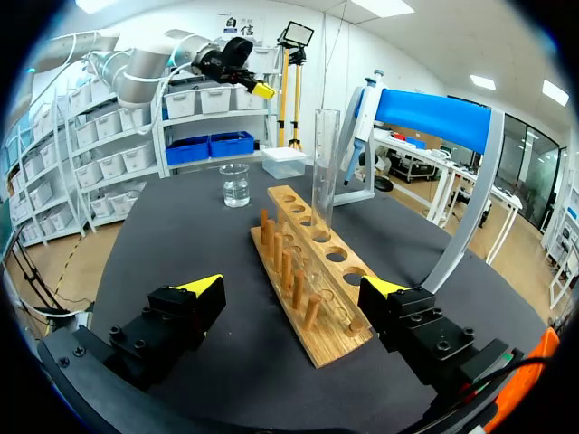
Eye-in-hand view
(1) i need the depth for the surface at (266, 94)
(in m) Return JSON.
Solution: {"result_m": 0.329}
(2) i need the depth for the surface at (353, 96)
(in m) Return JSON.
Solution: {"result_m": 0.327}
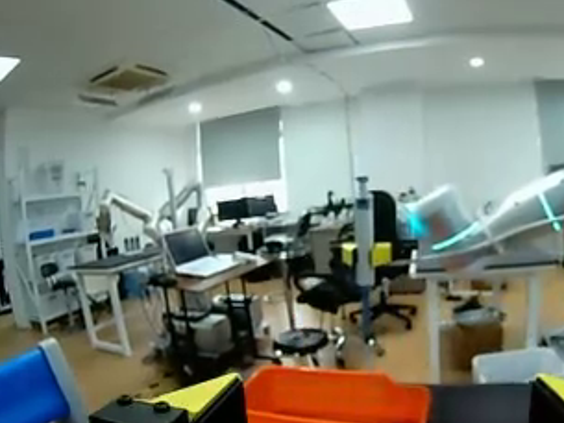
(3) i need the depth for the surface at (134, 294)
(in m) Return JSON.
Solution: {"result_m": 4.973}
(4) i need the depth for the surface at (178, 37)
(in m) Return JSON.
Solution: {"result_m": 3.196}
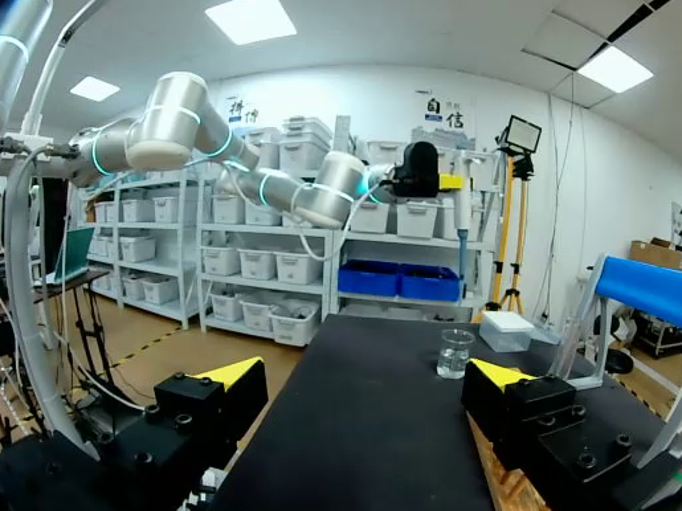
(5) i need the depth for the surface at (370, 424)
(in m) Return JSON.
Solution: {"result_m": 0.347}
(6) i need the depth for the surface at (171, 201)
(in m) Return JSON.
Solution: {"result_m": 2.175}
